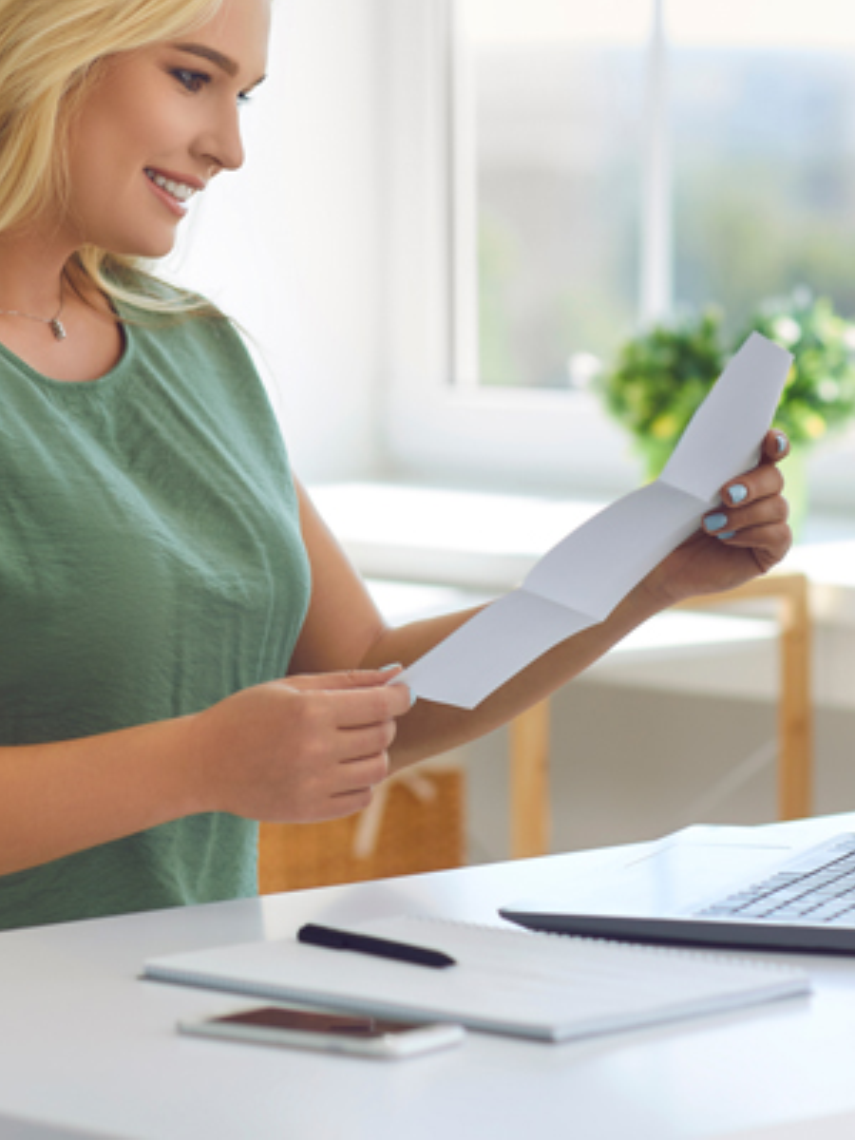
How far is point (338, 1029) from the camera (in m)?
2.319
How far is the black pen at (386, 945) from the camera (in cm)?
246.8
